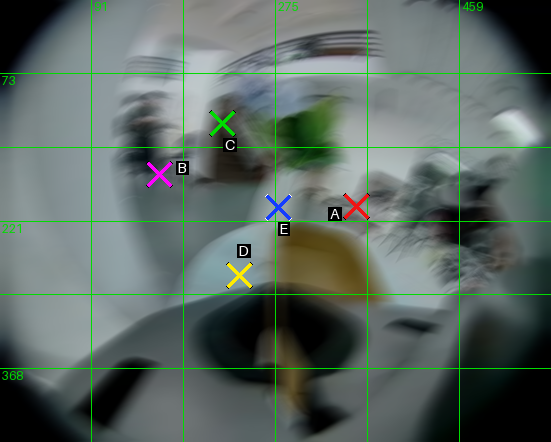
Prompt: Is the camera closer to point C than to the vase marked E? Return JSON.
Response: {"answer": false}

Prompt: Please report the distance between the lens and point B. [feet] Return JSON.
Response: {"answer_ft": 6.3}

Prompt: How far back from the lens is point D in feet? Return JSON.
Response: {"answer_ft": 0.8}

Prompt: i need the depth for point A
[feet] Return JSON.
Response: {"answer_ft": 8.8}

